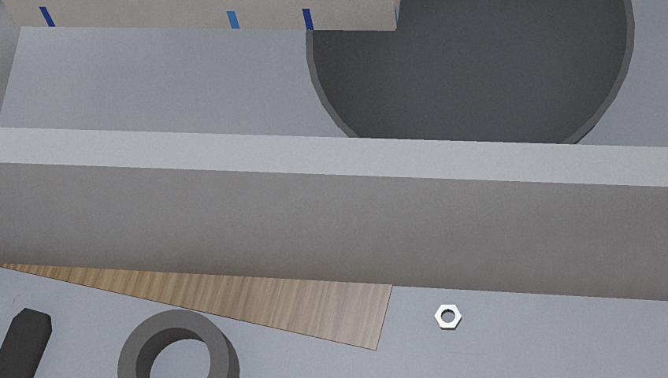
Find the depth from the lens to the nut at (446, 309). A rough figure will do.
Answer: Roughly 18 in from the viewpoint.
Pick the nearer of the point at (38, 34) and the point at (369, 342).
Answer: The point at (369, 342) is in front.
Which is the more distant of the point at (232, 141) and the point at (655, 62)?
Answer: The point at (655, 62), by depth.
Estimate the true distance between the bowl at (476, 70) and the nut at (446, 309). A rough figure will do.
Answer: About 4 in, straight-line.
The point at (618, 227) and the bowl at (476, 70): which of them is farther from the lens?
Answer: I think the bowl at (476, 70).
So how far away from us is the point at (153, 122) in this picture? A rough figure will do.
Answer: It's 20 in away.
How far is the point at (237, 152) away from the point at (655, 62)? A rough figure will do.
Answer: Just about 9 in.
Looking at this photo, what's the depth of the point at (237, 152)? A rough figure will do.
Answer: It's about 14 in away.
